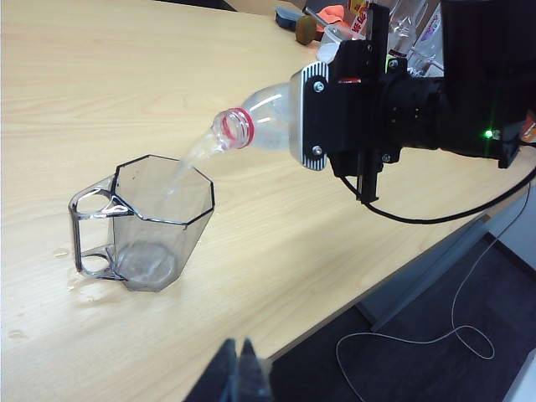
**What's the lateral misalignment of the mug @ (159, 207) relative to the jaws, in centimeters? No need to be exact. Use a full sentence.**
The TCP must translate sideways to align with the mug @ (159, 207), by 10 centimetres to the left.

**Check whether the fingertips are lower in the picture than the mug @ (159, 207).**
Yes.

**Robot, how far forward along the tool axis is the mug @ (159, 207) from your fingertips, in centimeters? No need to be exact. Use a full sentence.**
The approach-axis offset between the TCP and the mug @ (159, 207) is 23 centimetres.

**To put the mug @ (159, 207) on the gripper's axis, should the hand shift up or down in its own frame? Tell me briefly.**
Move the gripper down.

